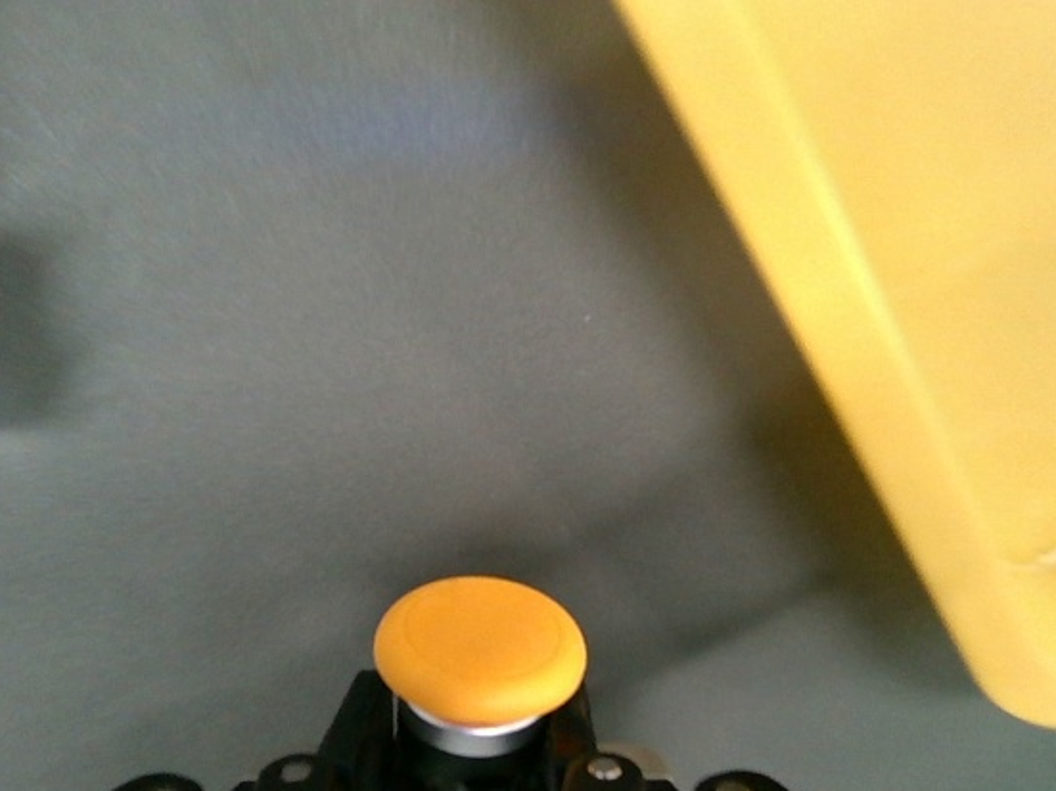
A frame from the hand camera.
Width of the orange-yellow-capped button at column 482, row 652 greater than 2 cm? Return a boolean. true
